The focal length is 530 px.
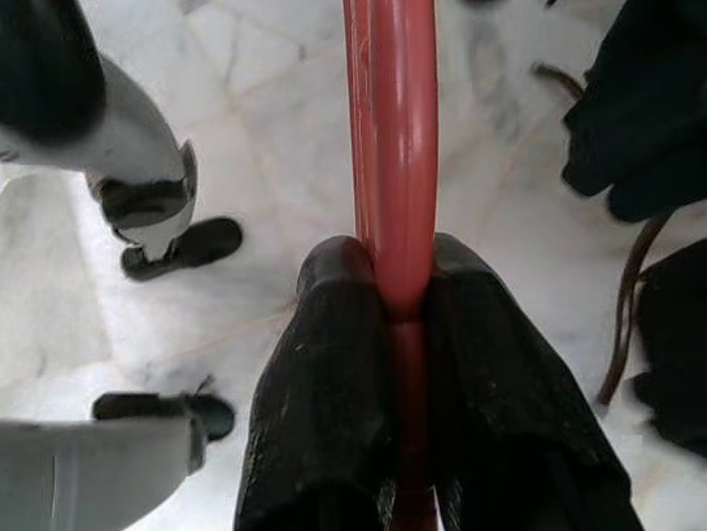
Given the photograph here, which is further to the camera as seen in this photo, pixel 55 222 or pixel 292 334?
pixel 55 222

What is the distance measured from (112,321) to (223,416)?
0.219 m

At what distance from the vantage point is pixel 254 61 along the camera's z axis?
904mm

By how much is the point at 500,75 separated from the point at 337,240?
3.136 feet

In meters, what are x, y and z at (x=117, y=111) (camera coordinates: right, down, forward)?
(-0.158, -0.103, 0.347)

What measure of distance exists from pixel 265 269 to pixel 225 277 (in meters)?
0.062

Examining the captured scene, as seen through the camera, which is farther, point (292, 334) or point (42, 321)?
point (42, 321)

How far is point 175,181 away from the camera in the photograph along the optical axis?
1.572 ft

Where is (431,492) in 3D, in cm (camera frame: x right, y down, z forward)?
(1.1, 3.1, 7.1)

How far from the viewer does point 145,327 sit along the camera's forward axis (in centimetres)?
77.4

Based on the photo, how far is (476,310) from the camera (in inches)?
2.59

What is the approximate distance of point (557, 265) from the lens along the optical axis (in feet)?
2.903

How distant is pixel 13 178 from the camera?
0.809m

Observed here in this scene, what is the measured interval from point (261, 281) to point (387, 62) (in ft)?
2.499

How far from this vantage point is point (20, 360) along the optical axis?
0.754m

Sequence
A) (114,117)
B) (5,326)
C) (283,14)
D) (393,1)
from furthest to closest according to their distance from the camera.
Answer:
(283,14) > (5,326) > (114,117) > (393,1)

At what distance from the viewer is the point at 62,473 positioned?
0.936 ft

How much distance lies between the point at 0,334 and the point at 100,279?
16.0 cm

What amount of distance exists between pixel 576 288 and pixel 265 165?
1.837ft

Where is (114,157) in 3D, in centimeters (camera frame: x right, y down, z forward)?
(-17.6, -7.9, 38.2)

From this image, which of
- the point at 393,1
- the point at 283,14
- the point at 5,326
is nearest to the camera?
the point at 393,1

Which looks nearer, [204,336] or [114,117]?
[114,117]

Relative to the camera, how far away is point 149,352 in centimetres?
76.6
